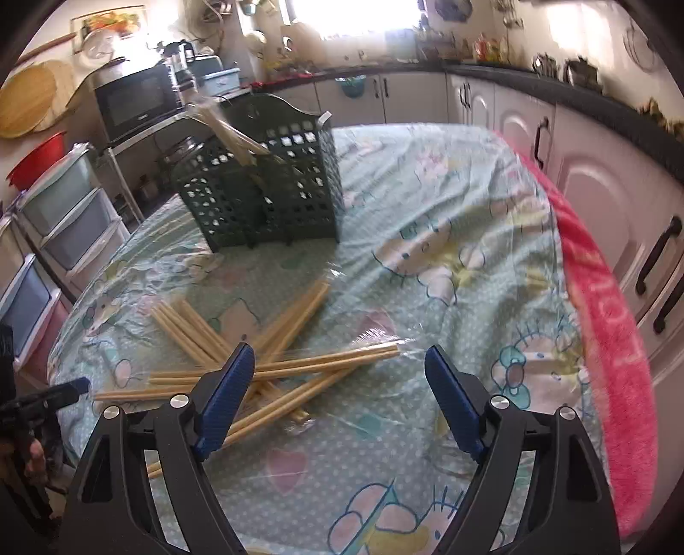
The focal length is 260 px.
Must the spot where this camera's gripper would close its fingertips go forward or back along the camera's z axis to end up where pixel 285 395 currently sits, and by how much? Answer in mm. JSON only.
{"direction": "forward", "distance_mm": 26}

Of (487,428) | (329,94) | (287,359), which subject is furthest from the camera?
(329,94)

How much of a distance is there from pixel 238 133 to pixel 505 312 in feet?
0.879

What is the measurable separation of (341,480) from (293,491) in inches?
1.20

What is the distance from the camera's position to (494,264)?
0.212 meters

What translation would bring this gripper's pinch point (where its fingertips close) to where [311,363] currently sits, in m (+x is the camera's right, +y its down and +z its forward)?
(-0.020, 0.018, 0.037)

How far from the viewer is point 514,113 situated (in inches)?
19.69

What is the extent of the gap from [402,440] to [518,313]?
0.429 feet

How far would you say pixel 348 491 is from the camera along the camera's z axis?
0.376 feet

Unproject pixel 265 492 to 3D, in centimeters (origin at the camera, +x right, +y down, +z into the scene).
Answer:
(-4.6, 13.1, 11.8)

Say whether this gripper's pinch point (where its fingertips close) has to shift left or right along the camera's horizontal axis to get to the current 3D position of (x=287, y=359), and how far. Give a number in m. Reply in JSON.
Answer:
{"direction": "left", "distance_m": 0.040}

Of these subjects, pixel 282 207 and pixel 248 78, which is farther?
pixel 248 78

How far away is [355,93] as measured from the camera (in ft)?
4.256

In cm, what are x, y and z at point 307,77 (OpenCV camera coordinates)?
(-20.6, -129.3, 129.2)

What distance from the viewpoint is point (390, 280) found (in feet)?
0.724

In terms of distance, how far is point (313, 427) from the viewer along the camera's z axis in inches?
5.79

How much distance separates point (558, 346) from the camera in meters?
0.143

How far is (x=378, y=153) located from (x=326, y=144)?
0.805ft

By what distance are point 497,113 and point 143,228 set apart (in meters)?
1.055

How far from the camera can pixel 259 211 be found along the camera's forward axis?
0.269 meters

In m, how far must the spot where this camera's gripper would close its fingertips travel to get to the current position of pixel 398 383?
0.055

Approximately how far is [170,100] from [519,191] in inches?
51.33

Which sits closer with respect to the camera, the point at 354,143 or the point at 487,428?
the point at 487,428

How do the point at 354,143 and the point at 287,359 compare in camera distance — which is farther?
the point at 354,143

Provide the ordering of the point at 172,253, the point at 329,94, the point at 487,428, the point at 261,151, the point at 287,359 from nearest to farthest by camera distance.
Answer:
the point at 487,428 < the point at 287,359 < the point at 261,151 < the point at 172,253 < the point at 329,94

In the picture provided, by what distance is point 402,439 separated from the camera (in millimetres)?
131

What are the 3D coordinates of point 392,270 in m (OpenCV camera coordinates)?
(0.045, -0.009, 0.226)
